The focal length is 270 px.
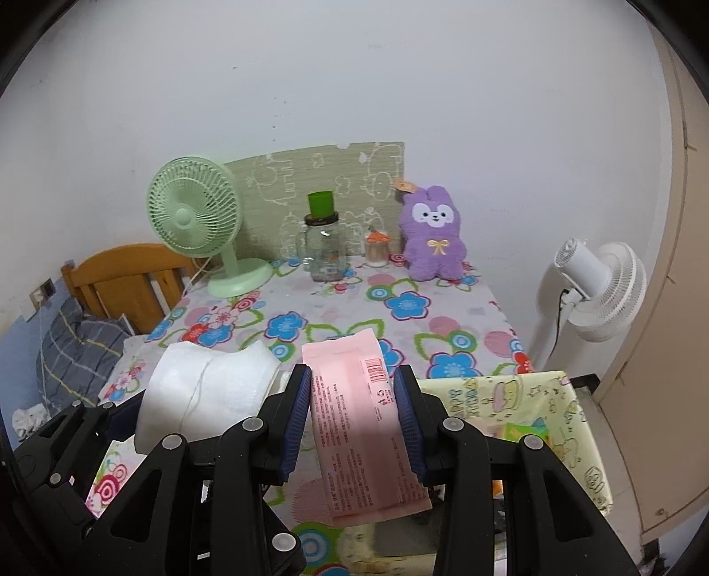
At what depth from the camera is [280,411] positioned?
84mm

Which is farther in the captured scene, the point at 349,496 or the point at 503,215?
the point at 503,215

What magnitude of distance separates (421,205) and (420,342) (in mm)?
314

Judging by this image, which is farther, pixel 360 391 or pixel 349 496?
pixel 360 391

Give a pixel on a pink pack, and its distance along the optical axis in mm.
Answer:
(359, 421), 106 mm

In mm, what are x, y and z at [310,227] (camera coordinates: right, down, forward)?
(-85, -153, 532)

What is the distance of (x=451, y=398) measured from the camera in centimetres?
22.1

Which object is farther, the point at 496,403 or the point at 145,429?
the point at 496,403

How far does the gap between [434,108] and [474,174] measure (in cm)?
18.8

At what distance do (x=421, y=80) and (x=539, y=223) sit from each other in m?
0.484

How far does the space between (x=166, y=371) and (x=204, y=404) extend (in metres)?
0.034

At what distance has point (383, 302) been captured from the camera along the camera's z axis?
50.3 centimetres

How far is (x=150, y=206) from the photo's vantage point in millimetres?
421

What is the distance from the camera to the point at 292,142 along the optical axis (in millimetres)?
552

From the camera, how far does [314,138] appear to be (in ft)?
1.794

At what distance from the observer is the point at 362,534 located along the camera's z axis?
123 mm

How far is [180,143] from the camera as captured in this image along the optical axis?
53.6 cm

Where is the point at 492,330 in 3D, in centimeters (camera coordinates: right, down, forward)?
(23.2, 4.4, 41.0)
